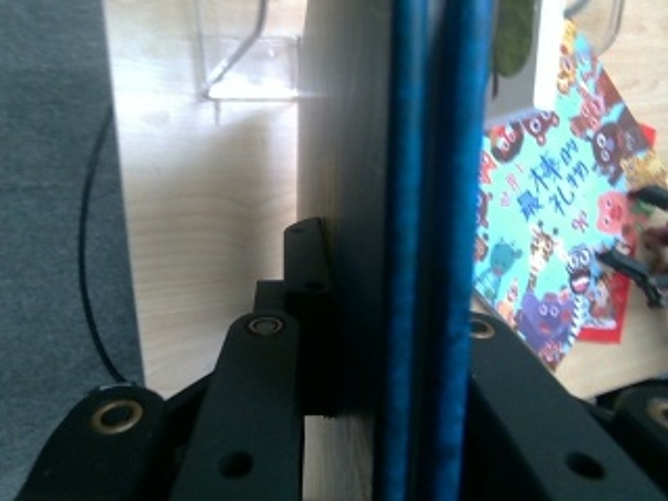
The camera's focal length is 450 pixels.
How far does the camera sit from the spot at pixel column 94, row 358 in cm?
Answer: about 88.5 centimetres
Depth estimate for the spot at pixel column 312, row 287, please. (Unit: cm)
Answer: about 9.2 centimetres
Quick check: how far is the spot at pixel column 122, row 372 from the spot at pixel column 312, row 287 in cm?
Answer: about 96.2 centimetres
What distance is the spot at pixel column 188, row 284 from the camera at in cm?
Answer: about 33.2 centimetres
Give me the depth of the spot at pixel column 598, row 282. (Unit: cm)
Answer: about 50.1 centimetres
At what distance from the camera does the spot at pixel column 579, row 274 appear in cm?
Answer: about 48.8 centimetres
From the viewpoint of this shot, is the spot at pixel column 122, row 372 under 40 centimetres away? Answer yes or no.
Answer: no
